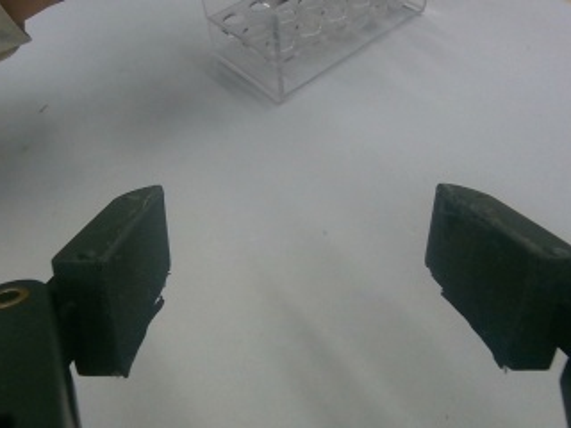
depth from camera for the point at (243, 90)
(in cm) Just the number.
28.0
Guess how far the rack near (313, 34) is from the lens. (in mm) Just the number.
267
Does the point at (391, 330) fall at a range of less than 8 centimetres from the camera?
no
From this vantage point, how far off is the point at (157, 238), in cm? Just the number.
9.4
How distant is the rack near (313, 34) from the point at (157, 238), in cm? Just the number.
22.2
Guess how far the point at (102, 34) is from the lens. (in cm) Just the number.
33.4
